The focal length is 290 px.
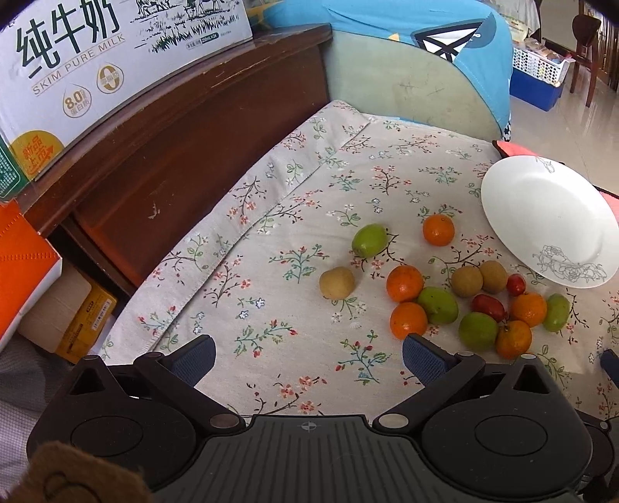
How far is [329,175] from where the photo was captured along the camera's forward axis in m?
0.36

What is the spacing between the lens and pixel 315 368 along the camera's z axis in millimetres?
215

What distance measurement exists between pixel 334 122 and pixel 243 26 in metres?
0.20

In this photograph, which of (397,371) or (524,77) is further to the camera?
(524,77)

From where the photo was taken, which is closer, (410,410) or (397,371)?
(410,410)

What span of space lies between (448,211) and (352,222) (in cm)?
11.0

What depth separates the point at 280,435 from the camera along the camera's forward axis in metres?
0.06

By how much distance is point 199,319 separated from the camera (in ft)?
0.85

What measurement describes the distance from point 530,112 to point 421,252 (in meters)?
1.60

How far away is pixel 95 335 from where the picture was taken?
1.132 ft

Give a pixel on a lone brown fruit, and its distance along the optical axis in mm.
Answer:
[337, 283], 234 mm

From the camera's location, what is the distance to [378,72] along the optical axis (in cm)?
38.9

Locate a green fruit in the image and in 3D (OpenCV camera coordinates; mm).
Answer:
[370, 240], at (54, -25, 256)

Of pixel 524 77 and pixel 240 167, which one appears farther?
pixel 524 77

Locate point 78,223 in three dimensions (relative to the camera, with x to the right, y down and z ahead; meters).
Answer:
(-0.197, -0.038, 0.186)

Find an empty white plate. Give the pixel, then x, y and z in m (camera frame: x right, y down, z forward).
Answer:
[549,221], at (0.279, -0.054, 0.247)

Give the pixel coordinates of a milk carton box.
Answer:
(77, 70)

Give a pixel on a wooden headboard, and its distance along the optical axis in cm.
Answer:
(186, 155), 25.8 cm

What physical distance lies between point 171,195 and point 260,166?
0.383 feet

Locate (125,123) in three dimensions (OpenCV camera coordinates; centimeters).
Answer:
(-14.7, -11.6, 17.5)

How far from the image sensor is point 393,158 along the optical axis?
0.36m

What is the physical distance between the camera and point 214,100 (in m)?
0.26
